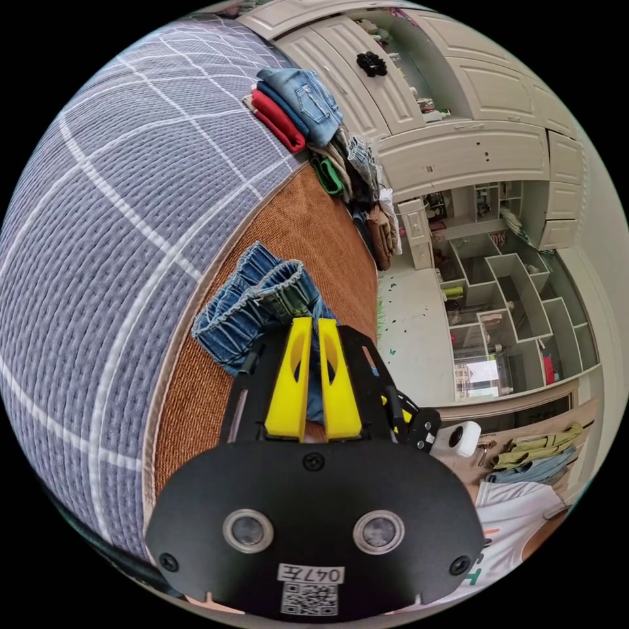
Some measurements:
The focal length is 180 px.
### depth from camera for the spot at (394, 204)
1.57 m.

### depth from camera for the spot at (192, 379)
0.19 m.

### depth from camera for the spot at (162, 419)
0.14 m.

